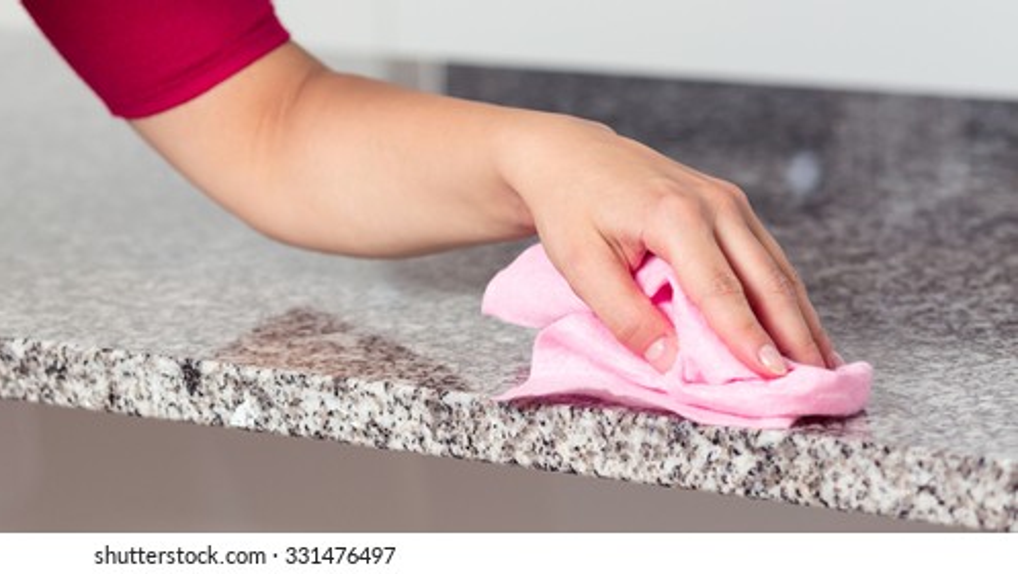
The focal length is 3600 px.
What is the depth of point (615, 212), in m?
1.780
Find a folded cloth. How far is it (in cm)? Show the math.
Position in the image: (633, 378)
Edges: (482, 304), (859, 411)
Size in pixels = √((859 − 482)² + (411 − 304)²) = 392 px
Actual size ≈ 19.0 cm
Depth = focal length × actual size ÷ size in pixels = 3600 × 19.0 ÷ 392 = 174.5 cm
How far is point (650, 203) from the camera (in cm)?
176.5
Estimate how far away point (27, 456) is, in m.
2.514
